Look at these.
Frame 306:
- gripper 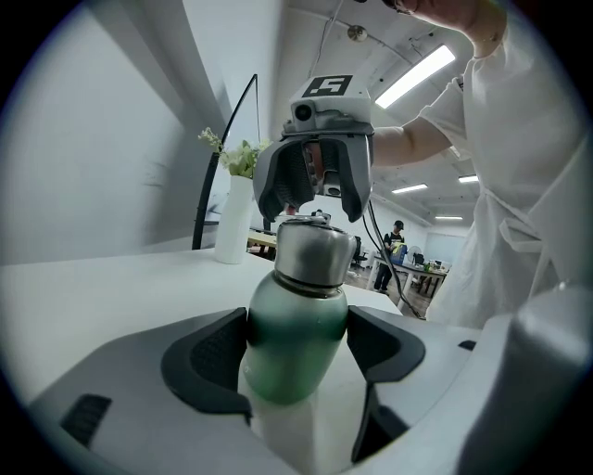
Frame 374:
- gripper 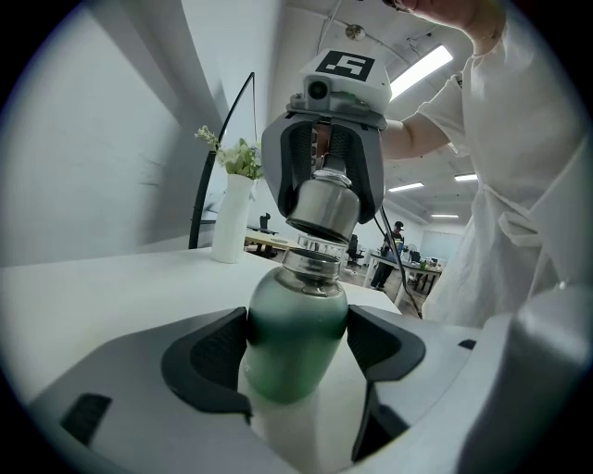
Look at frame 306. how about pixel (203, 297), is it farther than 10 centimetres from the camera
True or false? True
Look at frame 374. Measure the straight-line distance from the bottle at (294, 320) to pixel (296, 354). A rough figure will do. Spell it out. Three centimetres
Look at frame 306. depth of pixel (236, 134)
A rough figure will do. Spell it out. Sixty-eight centimetres
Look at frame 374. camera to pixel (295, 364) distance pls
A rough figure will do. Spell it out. Eight centimetres
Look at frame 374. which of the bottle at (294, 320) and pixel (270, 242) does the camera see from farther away Pixel (270, 242)
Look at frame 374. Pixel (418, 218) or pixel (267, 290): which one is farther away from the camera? Pixel (418, 218)
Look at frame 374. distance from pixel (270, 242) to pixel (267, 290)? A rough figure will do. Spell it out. One hundred twenty-two centimetres
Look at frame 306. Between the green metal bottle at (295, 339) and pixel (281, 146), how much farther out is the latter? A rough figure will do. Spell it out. Six centimetres
